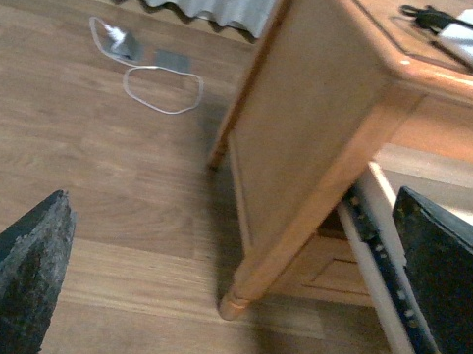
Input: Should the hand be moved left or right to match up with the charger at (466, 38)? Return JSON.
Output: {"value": "right"}
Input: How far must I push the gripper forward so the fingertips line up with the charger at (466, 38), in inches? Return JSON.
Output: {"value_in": 9.9}
